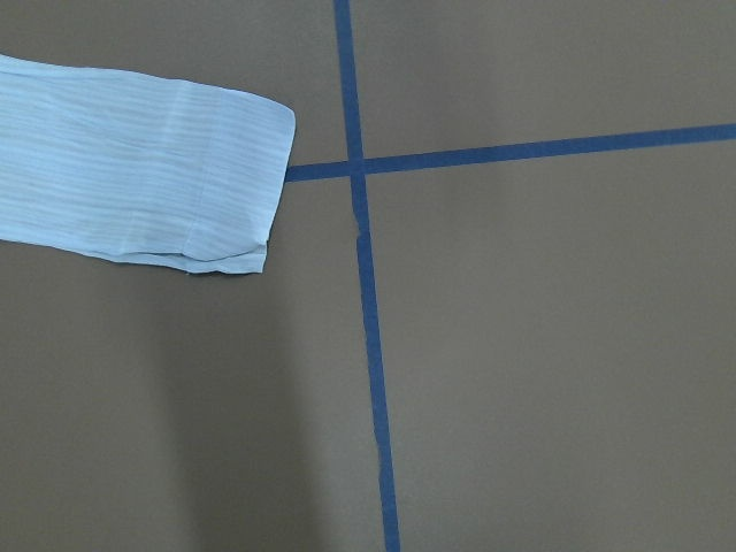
| distance from pixel <255, 234> to pixel <246, 413> (cm) | 11.9 |
| depth at pixel <183, 191> (cm) | 34.4 |
| pixel <237, 89> observed depth (cm) | 34.3 |
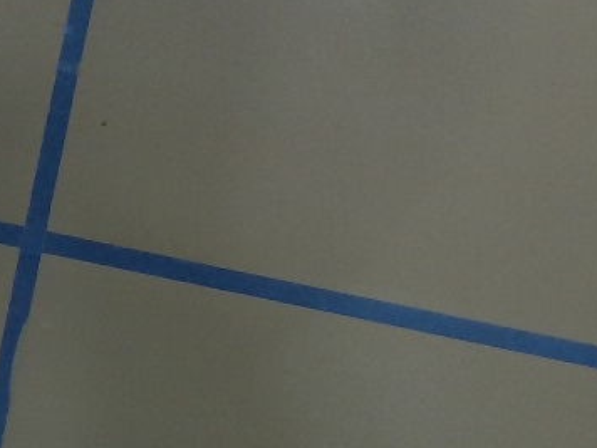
| distance from pixel <497, 363> to pixel <482, 218> (cm) | 6.4 |
| depth at pixel <497, 202> (cm) | 34.6 |
| pixel <104, 123> observed depth (cm) | 33.8 |
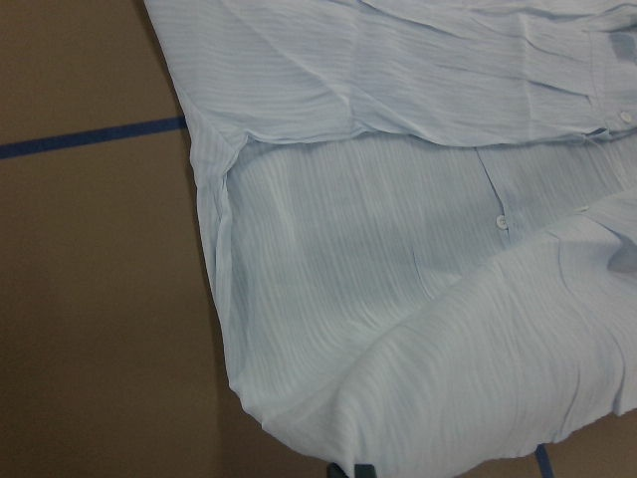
| distance from pixel <239, 451> to pixel <500, 355> (cm) | 18.1 |
| depth at pixel <239, 451> (cm) | 31.1 |
| pixel <10, 421> observed depth (cm) | 28.4 |
